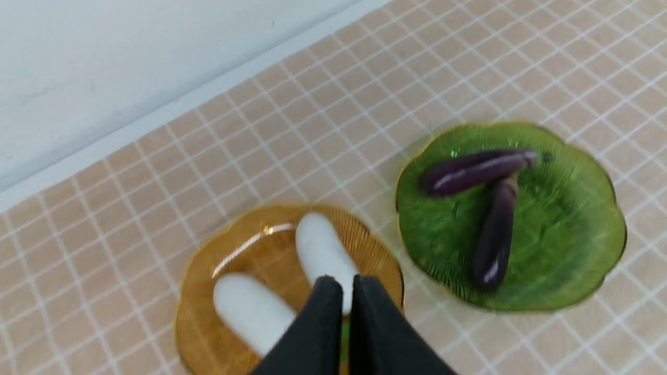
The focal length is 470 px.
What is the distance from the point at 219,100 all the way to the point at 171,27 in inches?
4.73

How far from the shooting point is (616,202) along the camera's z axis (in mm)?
524

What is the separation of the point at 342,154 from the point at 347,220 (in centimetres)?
11.5

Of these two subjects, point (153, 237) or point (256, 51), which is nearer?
point (153, 237)

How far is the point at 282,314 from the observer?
0.478 m

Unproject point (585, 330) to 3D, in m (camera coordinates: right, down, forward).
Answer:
(0.263, 0.145, 0.498)

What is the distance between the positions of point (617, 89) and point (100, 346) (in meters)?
0.732

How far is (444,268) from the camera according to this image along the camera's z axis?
53.2 centimetres

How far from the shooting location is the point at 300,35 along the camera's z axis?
73.0 centimetres

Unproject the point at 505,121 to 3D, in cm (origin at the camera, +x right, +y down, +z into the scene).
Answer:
(22.9, -9.8, 63.6)

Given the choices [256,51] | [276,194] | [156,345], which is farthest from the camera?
[256,51]

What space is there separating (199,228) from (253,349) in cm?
18.0

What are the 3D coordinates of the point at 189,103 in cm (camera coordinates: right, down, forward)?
(-21.0, -12.9, 67.9)

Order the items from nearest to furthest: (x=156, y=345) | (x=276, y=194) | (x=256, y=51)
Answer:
(x=156, y=345), (x=276, y=194), (x=256, y=51)

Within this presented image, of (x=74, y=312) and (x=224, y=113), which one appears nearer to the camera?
(x=74, y=312)

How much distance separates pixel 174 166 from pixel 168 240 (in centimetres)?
10.7

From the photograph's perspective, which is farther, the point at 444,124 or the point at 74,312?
the point at 444,124

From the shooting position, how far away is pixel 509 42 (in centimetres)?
70.2

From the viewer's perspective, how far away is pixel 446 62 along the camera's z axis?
69.0 cm

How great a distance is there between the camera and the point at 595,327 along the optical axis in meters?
0.499

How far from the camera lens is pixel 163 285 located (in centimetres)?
55.6

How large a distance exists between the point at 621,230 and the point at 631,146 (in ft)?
0.522

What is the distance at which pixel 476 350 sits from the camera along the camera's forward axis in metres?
0.495
